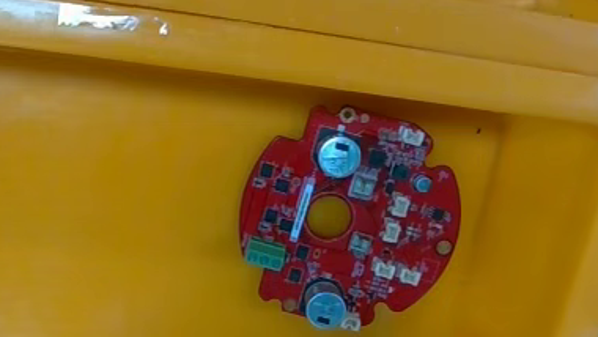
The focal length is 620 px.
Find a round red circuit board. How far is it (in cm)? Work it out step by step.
Pixel: (348, 216)
Endpoints: (321, 328), (376, 115)
Size in pixels = √((376 − 321)² + (328 − 115)²) = 220 px
Actual size ≈ 8.9 cm
Depth = focal length × actual size ÷ size in pixels = 620 × 8.9 ÷ 220 = 25.1 cm
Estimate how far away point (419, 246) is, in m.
0.262
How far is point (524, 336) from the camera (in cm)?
24.0
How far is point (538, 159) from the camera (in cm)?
24.0
